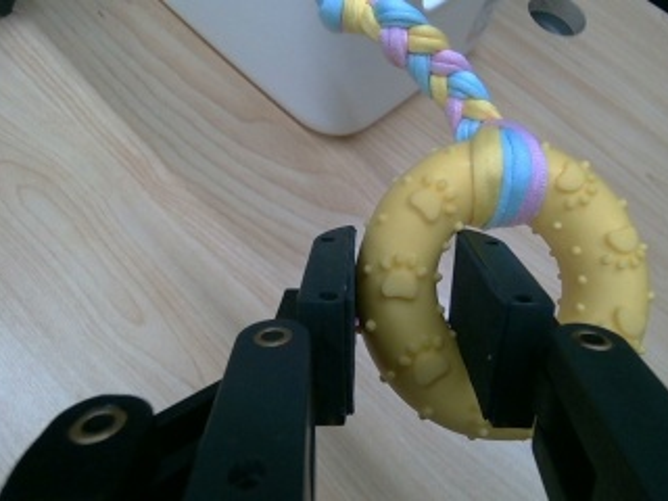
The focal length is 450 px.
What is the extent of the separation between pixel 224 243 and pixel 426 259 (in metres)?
0.18

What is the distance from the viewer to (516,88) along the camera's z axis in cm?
31.7

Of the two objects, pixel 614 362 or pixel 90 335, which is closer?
pixel 614 362

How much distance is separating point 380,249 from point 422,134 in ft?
0.72

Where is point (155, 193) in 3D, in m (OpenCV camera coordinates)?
(-0.098, -0.032, 0.259)

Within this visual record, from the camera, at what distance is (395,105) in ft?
0.94

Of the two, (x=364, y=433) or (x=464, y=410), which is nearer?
(x=464, y=410)

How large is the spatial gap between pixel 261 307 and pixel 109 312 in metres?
0.07

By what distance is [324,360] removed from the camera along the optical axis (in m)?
0.08

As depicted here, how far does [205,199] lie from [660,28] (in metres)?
0.40

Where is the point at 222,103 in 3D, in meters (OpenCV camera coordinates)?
(-0.069, -0.092, 0.288)

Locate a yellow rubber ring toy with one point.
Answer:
(593, 247)

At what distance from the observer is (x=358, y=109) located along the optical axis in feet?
0.86

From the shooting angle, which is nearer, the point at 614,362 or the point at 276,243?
the point at 614,362

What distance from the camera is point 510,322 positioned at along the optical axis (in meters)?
0.07

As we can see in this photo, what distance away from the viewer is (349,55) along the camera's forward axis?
223mm

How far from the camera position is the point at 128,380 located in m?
0.22

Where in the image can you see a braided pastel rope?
[418, 46]

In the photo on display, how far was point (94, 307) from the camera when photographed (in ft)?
0.76
